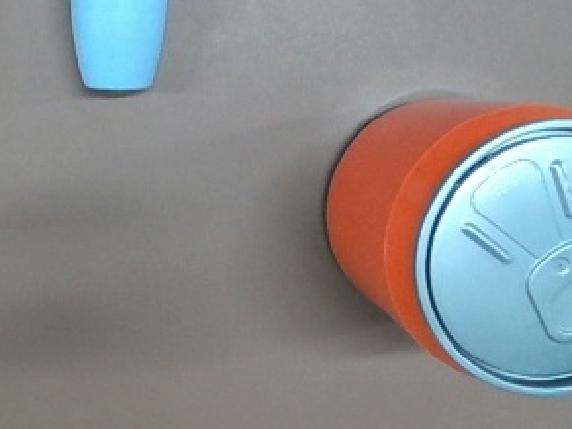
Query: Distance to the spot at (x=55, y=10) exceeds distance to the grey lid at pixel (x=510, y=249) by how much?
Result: 113 millimetres
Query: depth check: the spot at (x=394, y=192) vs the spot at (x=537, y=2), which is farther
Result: the spot at (x=537, y=2)
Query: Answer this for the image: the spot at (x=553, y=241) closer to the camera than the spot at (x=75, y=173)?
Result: yes
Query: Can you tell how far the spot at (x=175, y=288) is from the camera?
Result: 628 millimetres
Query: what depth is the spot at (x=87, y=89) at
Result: 592 millimetres
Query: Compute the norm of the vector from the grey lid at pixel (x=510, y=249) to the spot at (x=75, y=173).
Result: 333 millimetres
